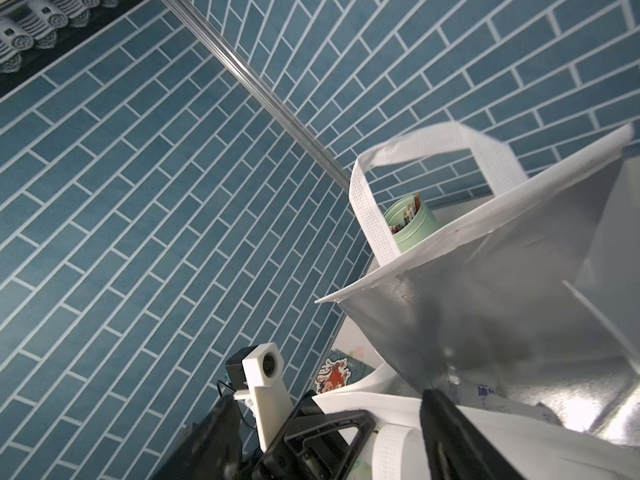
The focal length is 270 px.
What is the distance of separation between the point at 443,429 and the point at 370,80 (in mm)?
650

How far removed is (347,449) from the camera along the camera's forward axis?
9.09 inches

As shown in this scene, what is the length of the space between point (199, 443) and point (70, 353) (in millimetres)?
658

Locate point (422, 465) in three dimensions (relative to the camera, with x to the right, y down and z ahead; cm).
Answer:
(7.7, 15.8, 19.6)

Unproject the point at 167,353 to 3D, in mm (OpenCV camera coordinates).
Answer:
(-343, 238, 605)

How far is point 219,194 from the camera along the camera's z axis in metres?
0.706

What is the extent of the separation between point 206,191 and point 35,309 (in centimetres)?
38.5

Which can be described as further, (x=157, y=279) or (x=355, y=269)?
(x=355, y=269)

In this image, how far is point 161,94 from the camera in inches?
26.22

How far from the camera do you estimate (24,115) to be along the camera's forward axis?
0.539m

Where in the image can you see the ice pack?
[489,395]

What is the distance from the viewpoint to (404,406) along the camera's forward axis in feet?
0.662

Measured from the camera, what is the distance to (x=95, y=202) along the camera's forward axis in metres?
0.574

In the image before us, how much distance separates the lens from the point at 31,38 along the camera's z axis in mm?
549

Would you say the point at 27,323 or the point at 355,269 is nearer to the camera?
the point at 27,323

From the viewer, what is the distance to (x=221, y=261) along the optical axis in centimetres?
68.8

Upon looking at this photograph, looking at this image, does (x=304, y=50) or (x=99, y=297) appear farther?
(x=304, y=50)

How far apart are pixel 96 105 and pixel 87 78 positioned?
0.054m
